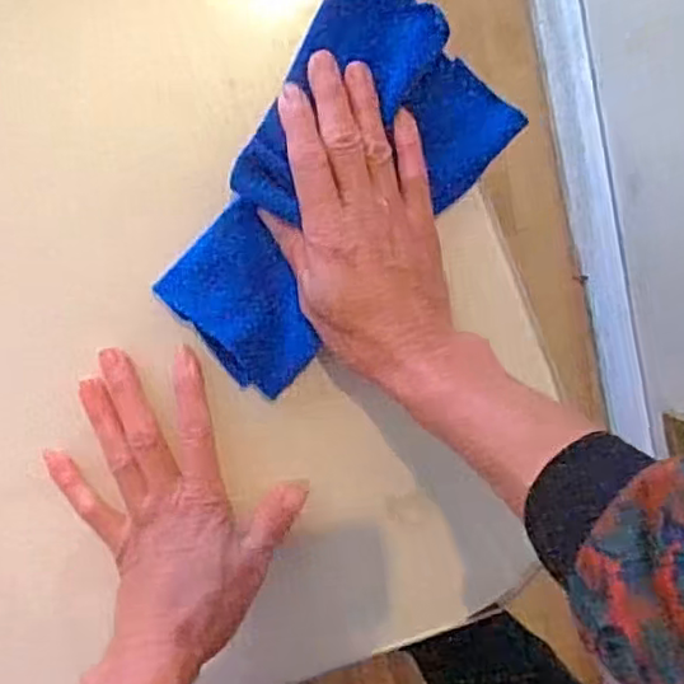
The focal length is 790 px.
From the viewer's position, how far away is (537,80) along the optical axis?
1.01m

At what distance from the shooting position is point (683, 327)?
0.88 m

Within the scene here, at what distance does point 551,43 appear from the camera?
969mm

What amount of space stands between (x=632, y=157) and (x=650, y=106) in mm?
69

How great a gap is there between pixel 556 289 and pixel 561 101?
244 millimetres

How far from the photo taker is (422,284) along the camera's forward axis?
429 mm

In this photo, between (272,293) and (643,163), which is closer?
(272,293)

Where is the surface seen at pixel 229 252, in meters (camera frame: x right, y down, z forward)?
(-0.064, -0.051, 0.443)

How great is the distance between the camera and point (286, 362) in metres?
0.46

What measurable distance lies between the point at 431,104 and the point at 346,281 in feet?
0.38

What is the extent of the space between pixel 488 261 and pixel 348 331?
12.1 cm

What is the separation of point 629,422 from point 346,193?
75.1 centimetres

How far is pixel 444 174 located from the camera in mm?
453

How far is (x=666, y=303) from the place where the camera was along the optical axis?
0.90 meters

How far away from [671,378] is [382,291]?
636 mm

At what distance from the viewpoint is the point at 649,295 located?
3.063 feet

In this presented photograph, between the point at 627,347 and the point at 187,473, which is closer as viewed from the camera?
the point at 187,473

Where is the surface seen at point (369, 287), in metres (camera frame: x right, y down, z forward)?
(0.014, -0.028, 0.407)

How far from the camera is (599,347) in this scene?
107.0 cm

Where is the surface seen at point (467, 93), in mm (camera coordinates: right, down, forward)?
(70, -138, 439)

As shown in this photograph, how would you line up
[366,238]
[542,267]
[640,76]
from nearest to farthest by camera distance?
[366,238] → [640,76] → [542,267]

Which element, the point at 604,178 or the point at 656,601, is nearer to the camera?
the point at 656,601

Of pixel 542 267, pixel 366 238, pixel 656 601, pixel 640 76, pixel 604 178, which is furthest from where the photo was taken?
pixel 542 267
